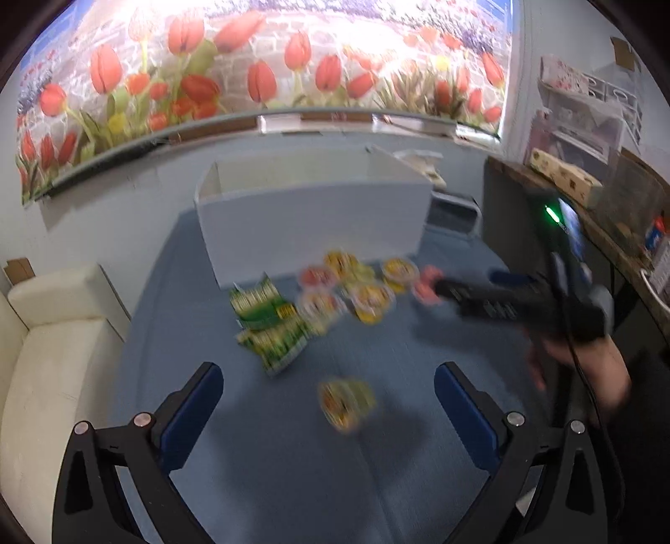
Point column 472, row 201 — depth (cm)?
39.0 centimetres

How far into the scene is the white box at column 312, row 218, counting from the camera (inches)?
11.0 inches

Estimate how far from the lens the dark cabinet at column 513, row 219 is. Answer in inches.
32.3 inches

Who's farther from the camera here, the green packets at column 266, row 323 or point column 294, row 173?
point column 294, row 173

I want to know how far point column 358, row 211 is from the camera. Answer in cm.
29.2 centimetres

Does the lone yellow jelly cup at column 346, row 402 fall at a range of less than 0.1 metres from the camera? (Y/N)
N

